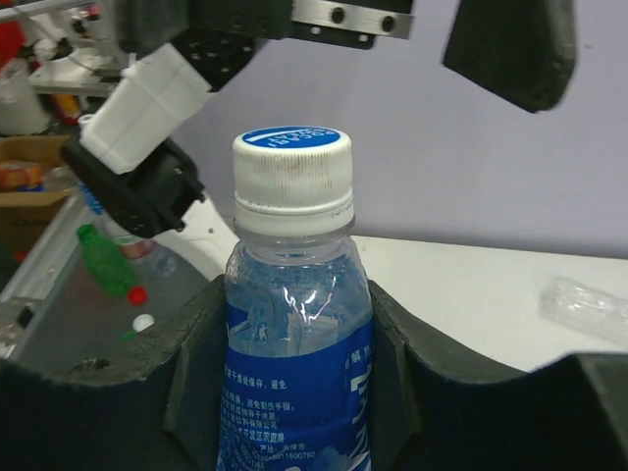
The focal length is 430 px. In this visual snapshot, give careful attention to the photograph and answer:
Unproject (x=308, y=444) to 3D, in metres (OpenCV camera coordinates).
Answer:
(-0.001, 0.050, 0.102)

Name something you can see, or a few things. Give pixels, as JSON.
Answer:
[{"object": "crumpled clear plastic bottle", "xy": [617, 313]}]

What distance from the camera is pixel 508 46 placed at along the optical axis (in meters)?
0.115

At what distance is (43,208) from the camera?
44.14 inches

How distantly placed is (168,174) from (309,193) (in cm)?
39.0

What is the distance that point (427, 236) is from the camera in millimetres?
837

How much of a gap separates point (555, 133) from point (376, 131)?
0.857 ft

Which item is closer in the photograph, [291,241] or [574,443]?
[574,443]

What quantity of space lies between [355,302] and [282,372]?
0.025 m

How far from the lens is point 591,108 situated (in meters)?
0.591

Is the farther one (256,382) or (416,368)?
(256,382)

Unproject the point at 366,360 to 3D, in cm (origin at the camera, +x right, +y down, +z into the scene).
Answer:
(1.3, 3.2, 11.0)

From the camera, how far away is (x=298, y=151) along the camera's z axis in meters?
0.092

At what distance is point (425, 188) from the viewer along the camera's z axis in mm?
744

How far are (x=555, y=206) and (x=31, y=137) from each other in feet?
4.863

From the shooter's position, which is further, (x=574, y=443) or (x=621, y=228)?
(x=621, y=228)

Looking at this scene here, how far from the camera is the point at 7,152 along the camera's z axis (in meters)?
1.363

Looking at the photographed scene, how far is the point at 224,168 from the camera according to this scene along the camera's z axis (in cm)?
77.6
